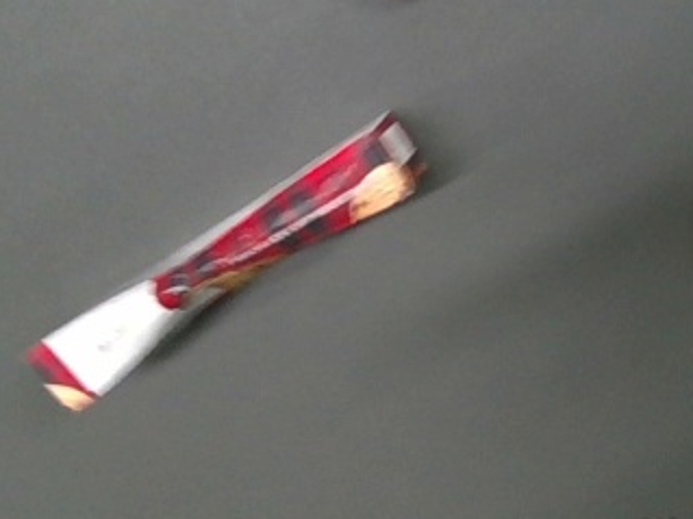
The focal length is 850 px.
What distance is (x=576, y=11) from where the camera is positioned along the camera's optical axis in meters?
0.47

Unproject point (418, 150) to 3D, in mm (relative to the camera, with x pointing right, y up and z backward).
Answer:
(45, 66, -512)

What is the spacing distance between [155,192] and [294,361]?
14.1 centimetres

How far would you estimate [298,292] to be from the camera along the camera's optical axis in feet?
1.81

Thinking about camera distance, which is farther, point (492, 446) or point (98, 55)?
point (492, 446)

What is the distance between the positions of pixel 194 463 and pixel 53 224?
0.19 m

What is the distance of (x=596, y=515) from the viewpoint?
1.914 ft

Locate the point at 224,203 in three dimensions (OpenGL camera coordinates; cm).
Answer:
(-7.4, 3.5, -53.9)

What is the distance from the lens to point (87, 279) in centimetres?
56.6

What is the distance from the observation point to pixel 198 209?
21.34 inches

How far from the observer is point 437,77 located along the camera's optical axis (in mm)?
497

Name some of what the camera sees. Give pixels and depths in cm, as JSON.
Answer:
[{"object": "red cookie box", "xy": [231, 259], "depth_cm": 46.5}]

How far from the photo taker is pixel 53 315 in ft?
1.90

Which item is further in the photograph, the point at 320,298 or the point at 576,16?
the point at 320,298

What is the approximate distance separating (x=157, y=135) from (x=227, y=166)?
4.5cm

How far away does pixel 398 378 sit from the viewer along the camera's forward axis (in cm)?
56.5

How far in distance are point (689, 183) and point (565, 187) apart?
0.08 metres

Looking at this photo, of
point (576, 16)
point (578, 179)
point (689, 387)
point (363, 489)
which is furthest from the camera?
point (363, 489)
